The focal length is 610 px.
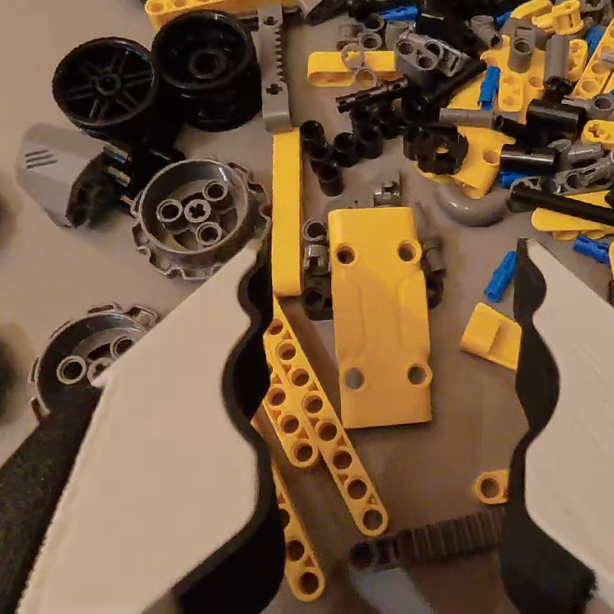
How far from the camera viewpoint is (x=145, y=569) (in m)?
0.069

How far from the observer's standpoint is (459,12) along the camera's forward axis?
200mm

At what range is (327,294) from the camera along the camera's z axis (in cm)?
16.8

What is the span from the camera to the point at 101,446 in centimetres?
8.6

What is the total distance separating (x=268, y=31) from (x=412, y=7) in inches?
1.93

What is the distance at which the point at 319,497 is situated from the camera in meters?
0.155

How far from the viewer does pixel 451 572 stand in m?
0.145

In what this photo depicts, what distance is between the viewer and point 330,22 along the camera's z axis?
212 mm

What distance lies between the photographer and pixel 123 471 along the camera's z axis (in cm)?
8.2

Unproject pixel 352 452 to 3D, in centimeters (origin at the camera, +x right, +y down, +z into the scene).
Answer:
(1.2, 3.6, 15.1)

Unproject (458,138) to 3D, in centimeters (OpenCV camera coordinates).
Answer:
(4.6, -4.9, 17.5)

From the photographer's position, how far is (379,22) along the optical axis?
7.94 inches

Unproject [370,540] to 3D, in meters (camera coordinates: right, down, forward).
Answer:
(0.016, 0.056, 0.144)
